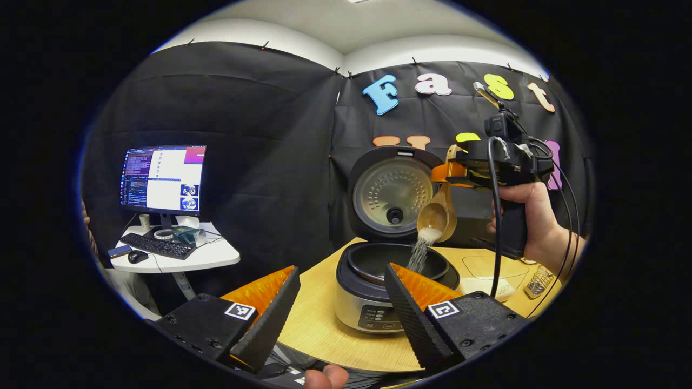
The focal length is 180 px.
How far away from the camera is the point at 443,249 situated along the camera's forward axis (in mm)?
665

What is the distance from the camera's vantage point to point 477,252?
56.8 cm

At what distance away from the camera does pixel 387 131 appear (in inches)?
34.83

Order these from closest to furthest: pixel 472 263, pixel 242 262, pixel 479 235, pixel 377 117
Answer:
pixel 472 263, pixel 479 235, pixel 242 262, pixel 377 117

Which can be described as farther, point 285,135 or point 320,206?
point 320,206

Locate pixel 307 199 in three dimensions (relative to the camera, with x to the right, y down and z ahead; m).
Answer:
(-0.218, 0.022, 0.978)

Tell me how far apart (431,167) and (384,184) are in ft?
0.341

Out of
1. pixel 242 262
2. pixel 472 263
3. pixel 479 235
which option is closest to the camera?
pixel 472 263

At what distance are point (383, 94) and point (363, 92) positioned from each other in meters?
0.173

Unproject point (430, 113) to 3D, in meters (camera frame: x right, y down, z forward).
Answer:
(0.451, -0.497, 0.726)

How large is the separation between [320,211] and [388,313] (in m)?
0.898

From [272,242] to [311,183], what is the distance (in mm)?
450

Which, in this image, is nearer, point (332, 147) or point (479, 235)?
point (479, 235)

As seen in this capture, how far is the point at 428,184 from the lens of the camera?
0.317 meters

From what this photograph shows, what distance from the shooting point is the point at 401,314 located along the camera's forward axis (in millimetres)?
82

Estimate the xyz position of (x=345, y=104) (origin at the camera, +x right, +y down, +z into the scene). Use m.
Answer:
(0.006, -0.727, 1.027)

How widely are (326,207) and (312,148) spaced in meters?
0.421

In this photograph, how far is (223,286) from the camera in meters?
0.596

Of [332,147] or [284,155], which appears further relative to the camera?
[332,147]

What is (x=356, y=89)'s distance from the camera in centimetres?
100.7

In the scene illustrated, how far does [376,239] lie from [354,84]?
48.51 inches

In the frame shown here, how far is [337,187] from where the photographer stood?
1.019 meters

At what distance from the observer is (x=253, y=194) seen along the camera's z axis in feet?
2.530
